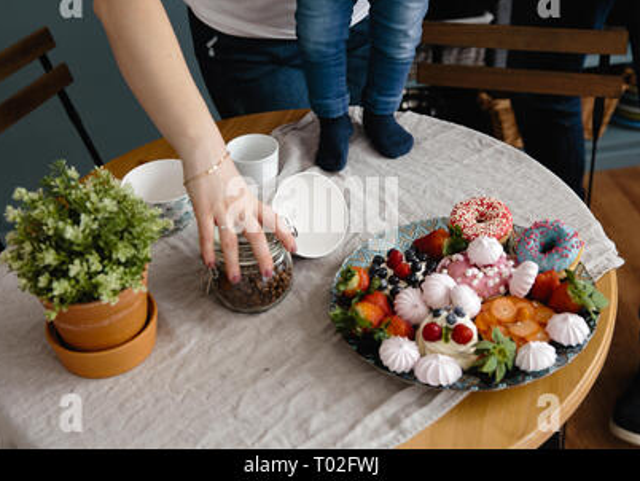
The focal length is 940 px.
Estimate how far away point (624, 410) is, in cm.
179.9
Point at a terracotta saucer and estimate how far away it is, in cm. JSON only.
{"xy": [110, 355], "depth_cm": 116.7}
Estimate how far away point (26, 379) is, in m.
1.19
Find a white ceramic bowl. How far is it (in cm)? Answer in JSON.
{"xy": [163, 190], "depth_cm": 145.5}
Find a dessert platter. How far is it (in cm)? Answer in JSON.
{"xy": [467, 298], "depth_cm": 117.2}
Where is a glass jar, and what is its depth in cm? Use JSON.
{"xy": [252, 277], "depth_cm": 123.3}
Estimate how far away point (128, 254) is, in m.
1.10
